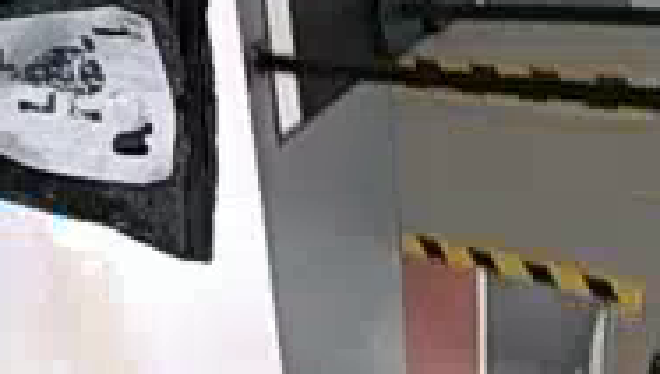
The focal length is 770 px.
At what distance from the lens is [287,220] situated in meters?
2.166

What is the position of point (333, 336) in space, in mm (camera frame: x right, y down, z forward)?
(1, 477, 2543)

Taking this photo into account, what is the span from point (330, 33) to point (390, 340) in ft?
4.188

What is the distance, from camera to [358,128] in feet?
7.978

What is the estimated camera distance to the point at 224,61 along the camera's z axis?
20.59 inches

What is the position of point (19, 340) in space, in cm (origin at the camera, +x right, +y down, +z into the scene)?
(-17.0, 8.4, 41.1)

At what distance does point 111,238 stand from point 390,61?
216.0 centimetres

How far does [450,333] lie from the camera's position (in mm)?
3560

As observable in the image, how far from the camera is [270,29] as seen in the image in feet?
6.318

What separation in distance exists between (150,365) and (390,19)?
81.97 inches

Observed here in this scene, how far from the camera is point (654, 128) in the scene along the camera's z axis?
225.3 cm

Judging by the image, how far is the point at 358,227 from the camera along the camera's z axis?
8.377 ft

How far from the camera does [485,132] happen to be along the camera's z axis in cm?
250.4

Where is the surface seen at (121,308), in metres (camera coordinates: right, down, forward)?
(-0.132, 0.077, 0.480)

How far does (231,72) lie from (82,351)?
0.690 feet

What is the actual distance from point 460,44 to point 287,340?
3.810ft

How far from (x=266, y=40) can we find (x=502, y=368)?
3042mm

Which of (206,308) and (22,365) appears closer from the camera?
(22,365)

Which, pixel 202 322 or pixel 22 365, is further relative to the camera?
pixel 202 322

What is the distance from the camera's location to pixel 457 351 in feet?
12.021
